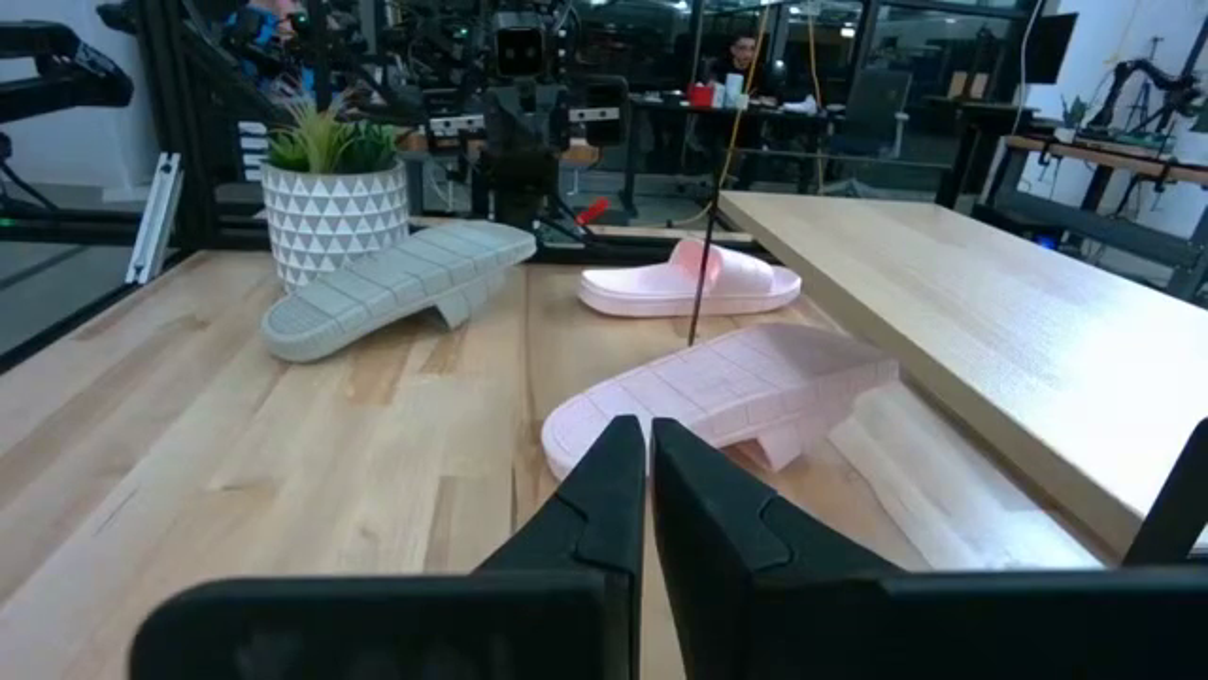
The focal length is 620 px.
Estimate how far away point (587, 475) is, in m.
0.080
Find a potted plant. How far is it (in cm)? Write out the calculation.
Location: (333, 169)
Edge pixels: (264, 199), (404, 179)
Size in pixels = sqrt((404 - 264)^2 + (199 - 179)^2) = 141 px
Physical size: about 12.7 cm
Depth = focal length * physical size / size in pixels = 620 * 12.7 / 141 = 55.8 cm
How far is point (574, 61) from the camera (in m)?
0.558
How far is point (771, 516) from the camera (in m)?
0.070
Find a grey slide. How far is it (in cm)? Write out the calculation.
Location: (442, 271)
Edge pixels: (272, 352), (532, 237)
Size in pixels = sqrt((532 - 272)^2 + (352 - 237)^2) = 284 px
Physical size: about 24.7 cm
Depth = focal length * physical size / size in pixels = 620 * 24.7 / 284 = 53.9 cm
